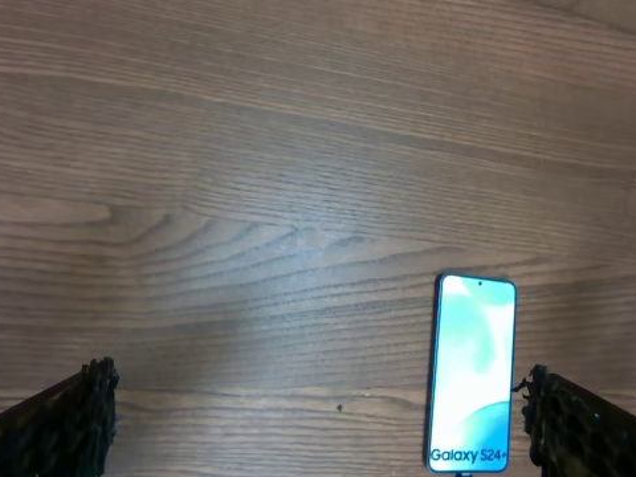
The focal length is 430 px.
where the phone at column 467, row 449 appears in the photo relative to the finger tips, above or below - Below.
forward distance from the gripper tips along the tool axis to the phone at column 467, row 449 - 16 cm.
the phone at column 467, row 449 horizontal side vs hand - Right.
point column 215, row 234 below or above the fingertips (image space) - Above.
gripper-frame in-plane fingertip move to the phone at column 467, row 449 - Right: 11 cm, down: 23 cm.
